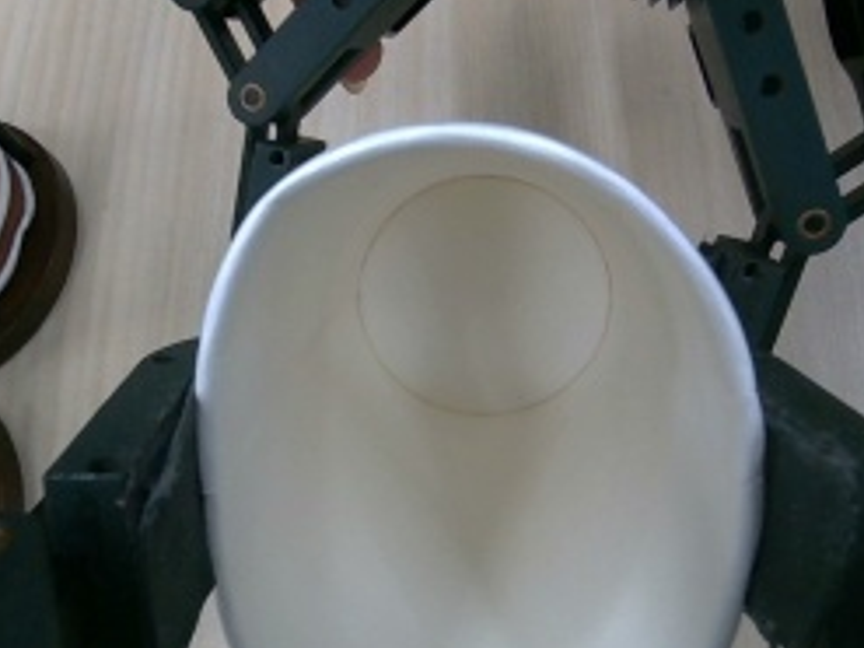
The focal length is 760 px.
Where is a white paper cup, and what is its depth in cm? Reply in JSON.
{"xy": [480, 418], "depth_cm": 15.2}
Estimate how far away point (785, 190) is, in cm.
12.2
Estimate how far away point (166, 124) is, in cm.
28.4
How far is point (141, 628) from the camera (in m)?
0.070
